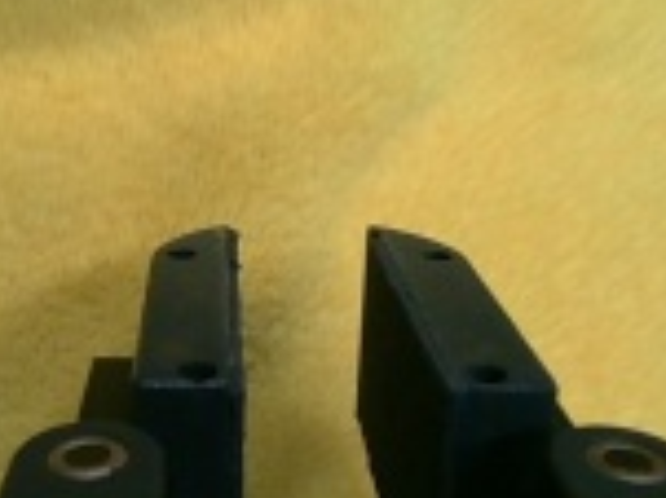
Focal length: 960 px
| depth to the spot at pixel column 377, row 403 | 98 mm. |
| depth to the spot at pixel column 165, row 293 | 89 mm. |
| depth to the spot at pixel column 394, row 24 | 166 mm. |
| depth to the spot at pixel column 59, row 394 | 110 mm. |
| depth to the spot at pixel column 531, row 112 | 181 mm. |
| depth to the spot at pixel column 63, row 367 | 112 mm. |
